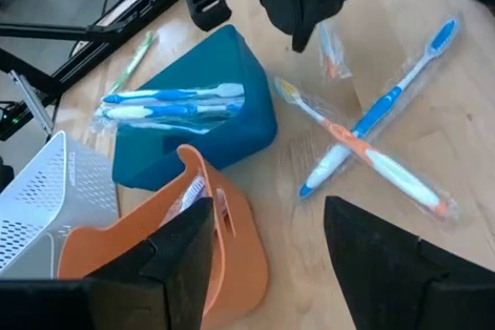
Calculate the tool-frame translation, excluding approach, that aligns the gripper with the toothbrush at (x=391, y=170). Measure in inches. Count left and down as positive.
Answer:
-4, 2
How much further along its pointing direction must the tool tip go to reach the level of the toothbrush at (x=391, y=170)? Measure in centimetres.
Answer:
14
